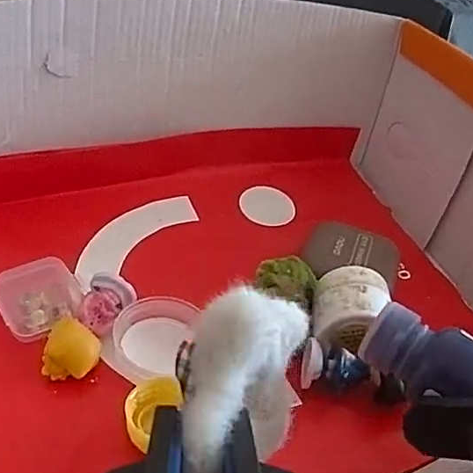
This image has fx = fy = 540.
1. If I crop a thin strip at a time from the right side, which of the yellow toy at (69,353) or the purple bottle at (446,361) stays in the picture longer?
the yellow toy
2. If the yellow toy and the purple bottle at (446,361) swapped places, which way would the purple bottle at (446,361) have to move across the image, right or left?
left
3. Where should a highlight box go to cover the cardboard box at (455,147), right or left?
right
